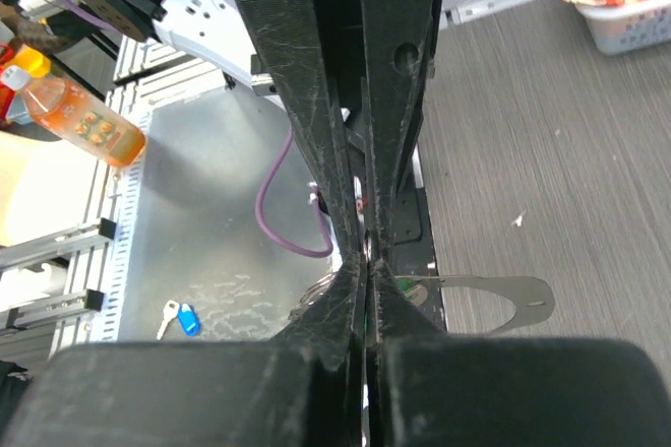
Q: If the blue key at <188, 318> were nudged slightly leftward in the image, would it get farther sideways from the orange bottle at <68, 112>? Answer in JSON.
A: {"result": "no"}
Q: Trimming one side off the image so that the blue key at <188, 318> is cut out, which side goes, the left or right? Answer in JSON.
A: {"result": "left"}
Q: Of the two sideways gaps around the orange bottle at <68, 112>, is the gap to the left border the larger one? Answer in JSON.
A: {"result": "no"}
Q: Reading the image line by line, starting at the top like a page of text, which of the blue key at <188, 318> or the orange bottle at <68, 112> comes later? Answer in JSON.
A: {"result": "the blue key"}
